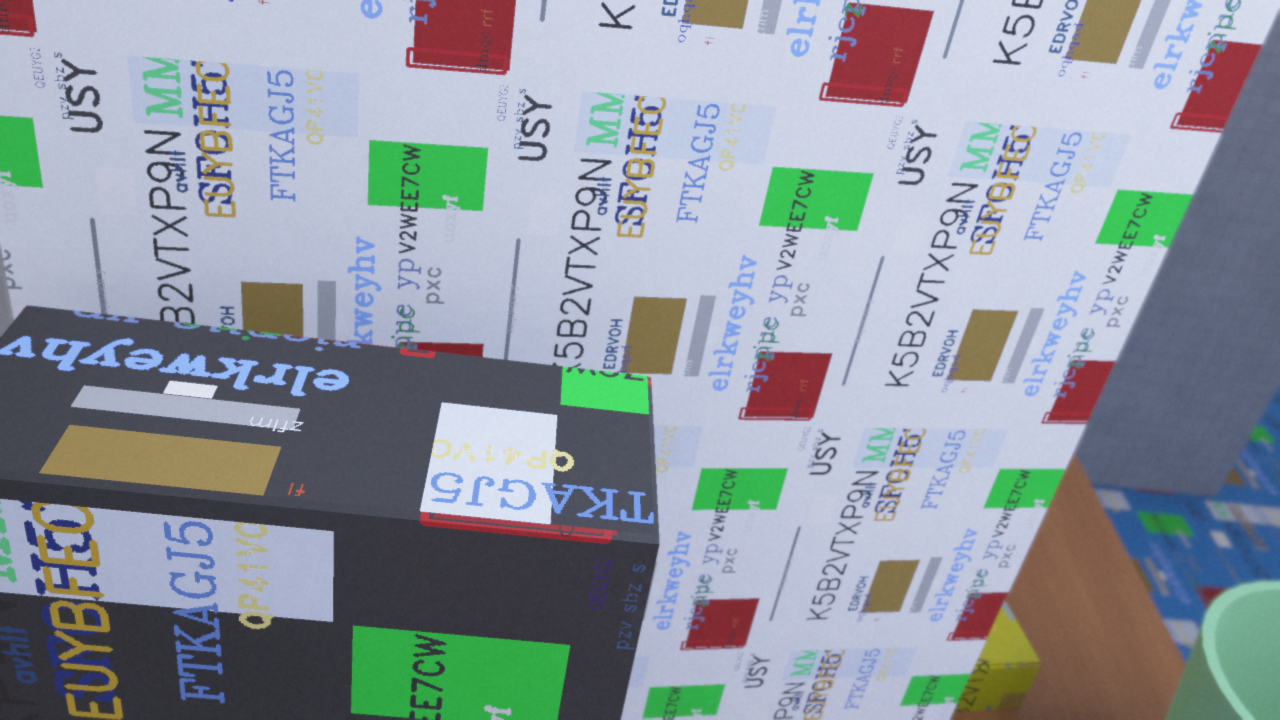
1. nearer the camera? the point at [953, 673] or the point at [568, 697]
The point at [568, 697]
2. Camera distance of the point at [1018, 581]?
About 43.8 centimetres
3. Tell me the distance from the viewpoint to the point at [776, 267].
About 19.7 centimetres
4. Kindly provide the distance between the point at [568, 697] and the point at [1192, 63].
About 14.0 centimetres
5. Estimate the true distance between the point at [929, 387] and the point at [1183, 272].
About 135.3 centimetres
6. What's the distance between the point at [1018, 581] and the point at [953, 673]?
About 18.1 centimetres
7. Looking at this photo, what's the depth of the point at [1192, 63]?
About 18.8 centimetres
